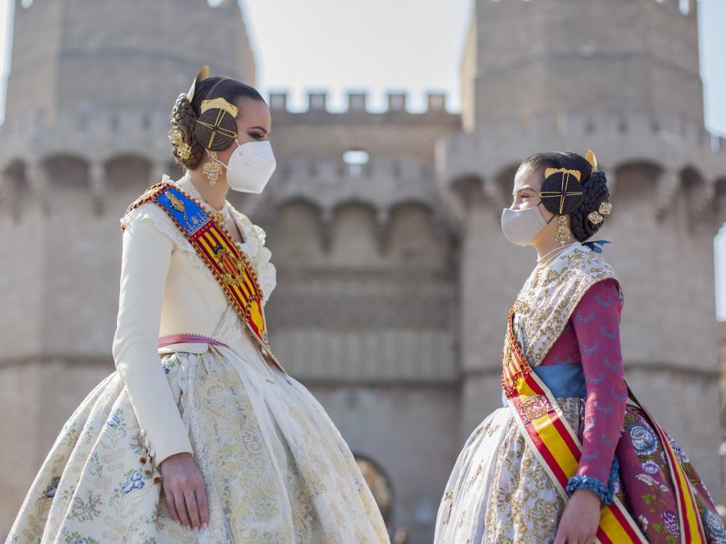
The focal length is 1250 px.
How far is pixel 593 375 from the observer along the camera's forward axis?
11.6 ft

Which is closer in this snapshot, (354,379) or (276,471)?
(276,471)

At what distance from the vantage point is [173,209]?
11.9 feet

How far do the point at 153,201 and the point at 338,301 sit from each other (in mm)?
17832

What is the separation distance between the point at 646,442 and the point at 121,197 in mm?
17496

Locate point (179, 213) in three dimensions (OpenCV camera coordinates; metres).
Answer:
(-0.53, -0.17, 3.64)

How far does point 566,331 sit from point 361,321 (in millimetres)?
17659

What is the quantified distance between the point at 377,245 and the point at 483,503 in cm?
1778

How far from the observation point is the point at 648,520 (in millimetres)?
3431

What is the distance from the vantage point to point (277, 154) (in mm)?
22637

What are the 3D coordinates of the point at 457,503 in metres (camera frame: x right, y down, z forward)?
(0.29, 0.72, 3.89)

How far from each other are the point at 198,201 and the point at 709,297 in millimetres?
18008

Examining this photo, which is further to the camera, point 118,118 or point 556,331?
point 118,118

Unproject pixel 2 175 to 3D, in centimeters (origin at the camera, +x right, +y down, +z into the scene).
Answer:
(-592, -159, 2050)

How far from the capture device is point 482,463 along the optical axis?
12.4 feet

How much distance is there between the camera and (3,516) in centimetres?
1964

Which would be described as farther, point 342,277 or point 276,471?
point 342,277

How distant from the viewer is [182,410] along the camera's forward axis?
3.41 meters

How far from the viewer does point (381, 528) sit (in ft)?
11.9

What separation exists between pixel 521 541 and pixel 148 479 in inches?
41.0

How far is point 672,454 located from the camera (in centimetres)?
359
